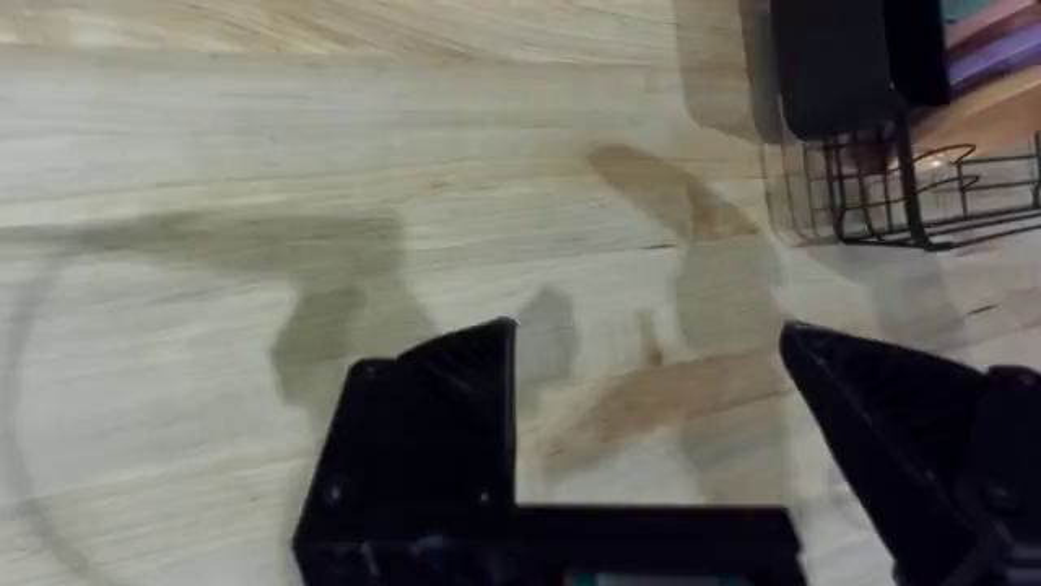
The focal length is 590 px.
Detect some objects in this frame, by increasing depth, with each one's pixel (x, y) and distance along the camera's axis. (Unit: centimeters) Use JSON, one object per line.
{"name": "purple object", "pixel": [1010, 62], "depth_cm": 41.4}
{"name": "black wire basket", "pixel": [871, 186], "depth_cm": 54.8}

